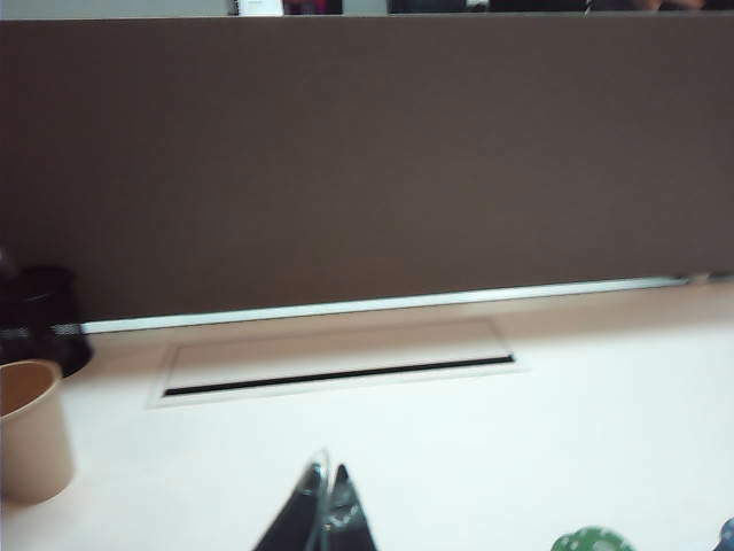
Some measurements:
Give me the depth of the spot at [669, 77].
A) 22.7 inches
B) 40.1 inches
A
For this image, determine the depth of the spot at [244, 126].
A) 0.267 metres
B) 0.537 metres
B
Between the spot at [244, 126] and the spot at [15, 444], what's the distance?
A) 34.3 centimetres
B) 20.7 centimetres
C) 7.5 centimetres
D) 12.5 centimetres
A
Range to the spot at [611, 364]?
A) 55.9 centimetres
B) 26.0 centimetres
A
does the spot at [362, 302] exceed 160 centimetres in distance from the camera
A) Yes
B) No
B
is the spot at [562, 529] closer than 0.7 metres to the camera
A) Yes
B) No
A
